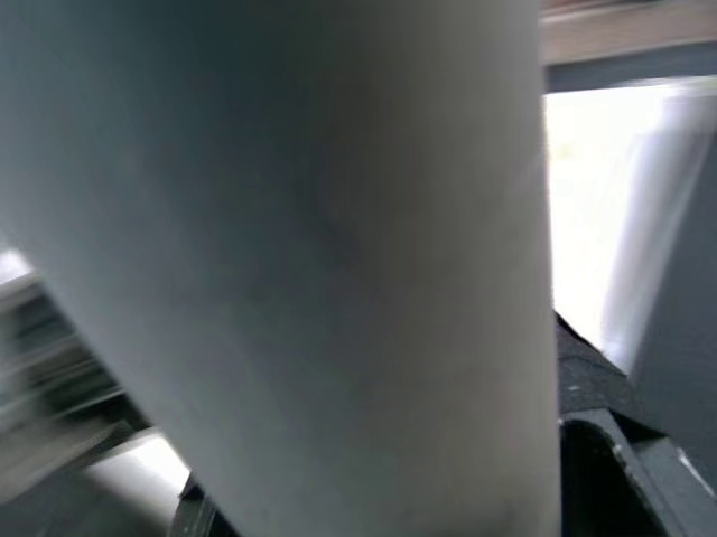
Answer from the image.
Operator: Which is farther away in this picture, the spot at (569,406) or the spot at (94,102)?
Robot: spot at (569,406)
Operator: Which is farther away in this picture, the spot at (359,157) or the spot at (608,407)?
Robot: spot at (608,407)
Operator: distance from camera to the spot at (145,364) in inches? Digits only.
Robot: 2.1
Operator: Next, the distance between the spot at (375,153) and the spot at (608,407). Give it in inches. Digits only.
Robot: 1.9
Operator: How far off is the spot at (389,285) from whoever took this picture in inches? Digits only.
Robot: 1.8
